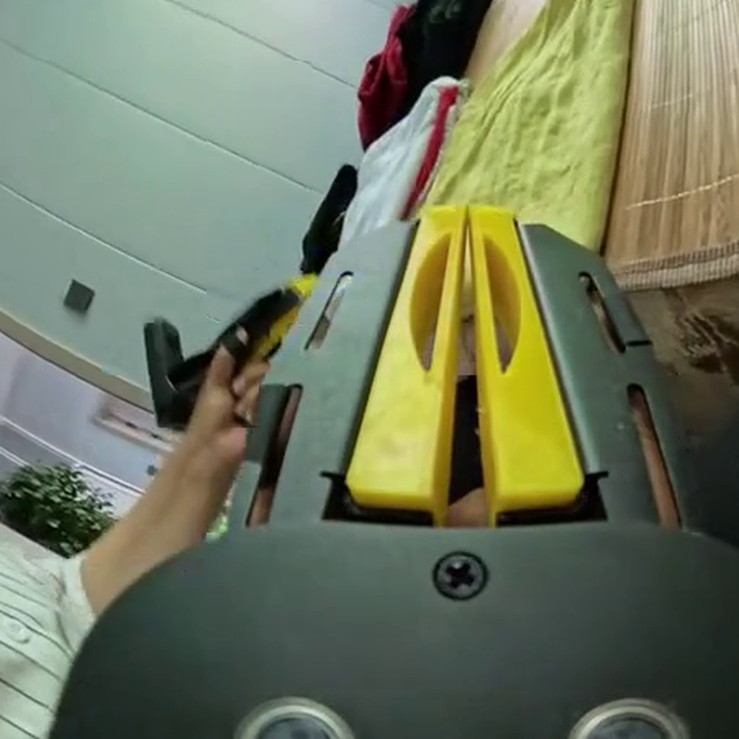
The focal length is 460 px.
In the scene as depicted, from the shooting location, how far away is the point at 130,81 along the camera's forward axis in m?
1.91

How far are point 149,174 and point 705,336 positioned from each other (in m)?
2.34

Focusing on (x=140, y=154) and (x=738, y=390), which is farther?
(x=140, y=154)

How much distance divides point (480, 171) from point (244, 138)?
196.8cm

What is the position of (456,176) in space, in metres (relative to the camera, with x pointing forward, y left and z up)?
(0.580, -0.114, 0.262)

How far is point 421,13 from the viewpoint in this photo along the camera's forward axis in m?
0.93

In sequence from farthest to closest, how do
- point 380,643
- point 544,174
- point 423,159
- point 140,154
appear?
point 140,154
point 423,159
point 544,174
point 380,643

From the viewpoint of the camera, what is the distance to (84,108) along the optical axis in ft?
6.12

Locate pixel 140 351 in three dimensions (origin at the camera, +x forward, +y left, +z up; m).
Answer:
(2.043, 1.055, 0.031)

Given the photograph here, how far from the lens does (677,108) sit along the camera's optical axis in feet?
0.77

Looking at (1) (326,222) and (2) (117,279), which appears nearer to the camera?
(1) (326,222)

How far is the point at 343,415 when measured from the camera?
0.08 m

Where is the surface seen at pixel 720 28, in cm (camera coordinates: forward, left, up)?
(20.1, -25.2, 23.7)

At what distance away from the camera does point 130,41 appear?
188.0 centimetres

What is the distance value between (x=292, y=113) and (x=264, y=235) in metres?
0.66

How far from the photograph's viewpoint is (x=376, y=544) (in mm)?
59

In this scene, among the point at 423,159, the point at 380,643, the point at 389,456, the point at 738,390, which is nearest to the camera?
the point at 380,643

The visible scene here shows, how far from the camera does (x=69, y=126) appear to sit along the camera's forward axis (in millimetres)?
1855

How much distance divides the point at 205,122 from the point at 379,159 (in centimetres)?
151.9

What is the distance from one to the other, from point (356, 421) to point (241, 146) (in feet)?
7.75

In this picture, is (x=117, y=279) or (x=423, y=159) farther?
(x=117, y=279)

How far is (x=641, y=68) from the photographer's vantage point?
27.4cm

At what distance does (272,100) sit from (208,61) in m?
0.42
